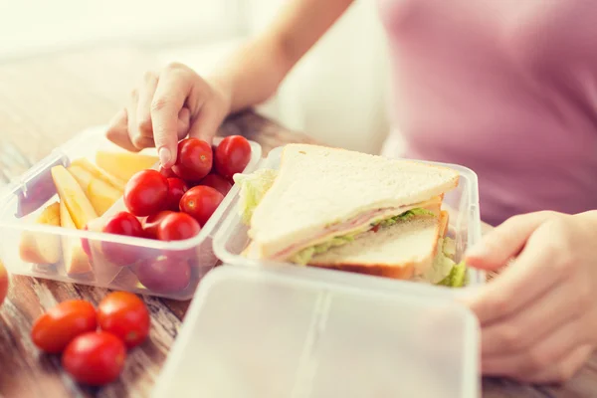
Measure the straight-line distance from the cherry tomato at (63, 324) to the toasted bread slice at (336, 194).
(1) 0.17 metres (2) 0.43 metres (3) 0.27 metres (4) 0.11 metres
(1) 0.17 metres
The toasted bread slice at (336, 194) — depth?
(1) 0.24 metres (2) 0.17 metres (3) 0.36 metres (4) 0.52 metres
(4) 0.52 metres
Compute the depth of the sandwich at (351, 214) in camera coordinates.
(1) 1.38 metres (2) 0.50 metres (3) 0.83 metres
(2) 0.50 metres
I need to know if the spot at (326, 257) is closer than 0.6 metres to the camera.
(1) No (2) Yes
(2) Yes
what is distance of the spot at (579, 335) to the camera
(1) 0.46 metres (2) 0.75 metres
(1) 0.46 metres
